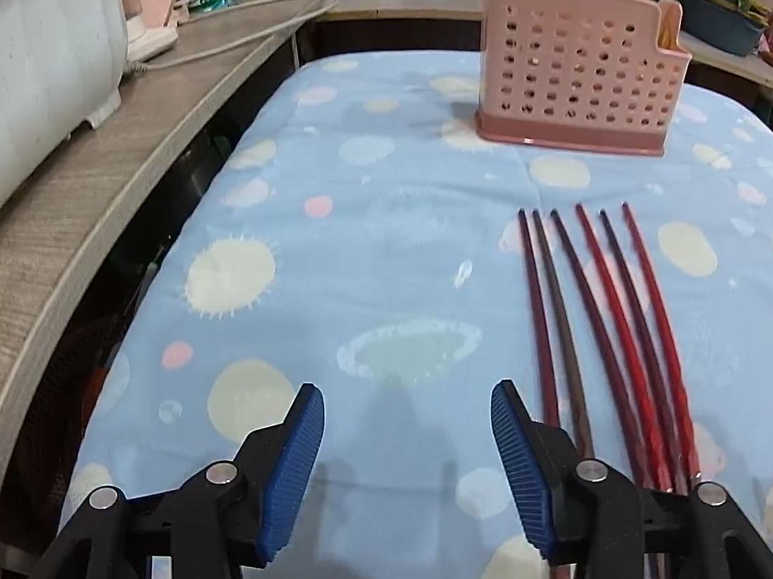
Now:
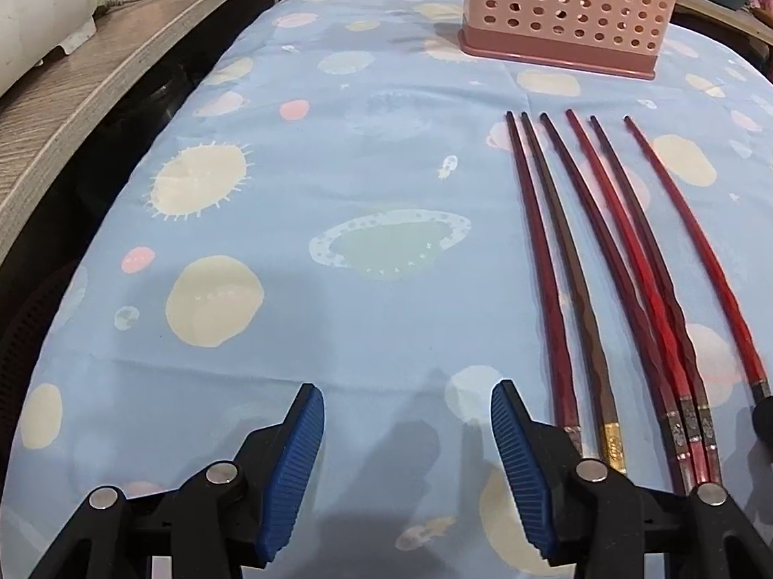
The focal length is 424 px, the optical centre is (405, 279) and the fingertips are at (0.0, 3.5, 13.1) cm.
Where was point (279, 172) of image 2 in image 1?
[306, 274]
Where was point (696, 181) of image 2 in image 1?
[697, 271]
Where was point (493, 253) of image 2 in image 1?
[502, 363]
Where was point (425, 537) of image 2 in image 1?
out of view
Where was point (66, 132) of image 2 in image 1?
[103, 230]
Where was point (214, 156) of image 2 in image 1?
[243, 252]
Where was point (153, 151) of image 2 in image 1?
[184, 238]
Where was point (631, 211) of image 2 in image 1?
[630, 312]
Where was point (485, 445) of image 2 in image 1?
[488, 534]
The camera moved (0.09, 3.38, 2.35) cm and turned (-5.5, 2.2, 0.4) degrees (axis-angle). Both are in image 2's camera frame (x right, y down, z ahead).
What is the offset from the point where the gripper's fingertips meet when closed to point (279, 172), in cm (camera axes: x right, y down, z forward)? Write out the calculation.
Match in image 1: (306, 274)
Lens distortion: too large to triangulate
Estimated depth ~ 22.4 cm
Right of the camera ~ -7.0 cm
Down from the camera ~ -6.0 cm
From the fingertips = (right, down, depth) - fingertips = (-7.0, -6.0, 22.4) - (0.0, 3.5, 13.1) = (-7.0, -9.5, 9.3) cm
Between the fingers? no
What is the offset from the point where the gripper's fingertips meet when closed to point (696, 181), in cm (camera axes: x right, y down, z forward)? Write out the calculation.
Match in image 1: (697, 271)
Lens distortion: too large to triangulate
Estimated depth ~ 22.6 cm
Right of the camera ~ 19.2 cm
Down from the camera ~ -6.5 cm
From the fingertips = (right, down, depth) - fingertips = (19.2, -6.5, 22.6) - (0.0, 3.5, 13.1) = (19.2, -10.0, 9.5) cm
Between the fingers? no
